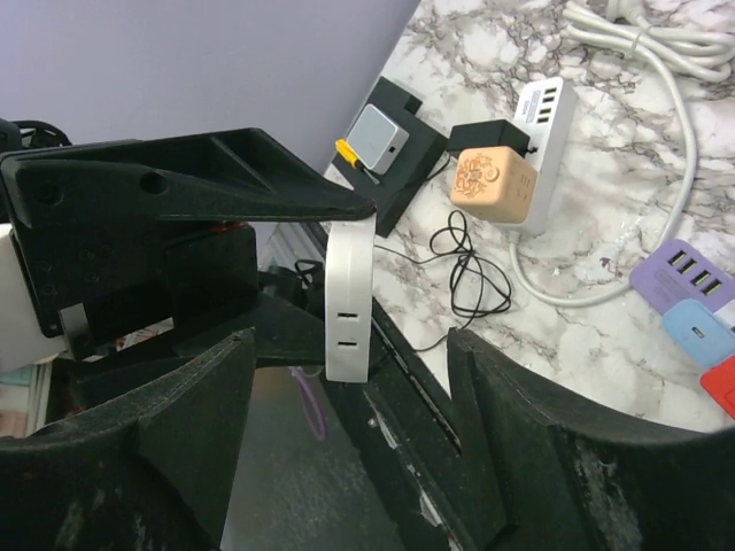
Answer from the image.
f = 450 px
What's the approach-axis offset to the purple power strip at pixel column 674, row 274 from the fingertips?
Answer:
0.133 metres.
Left or right: where is the purple power strip at pixel column 674, row 274 relative to the jaws?
Answer:
Right.
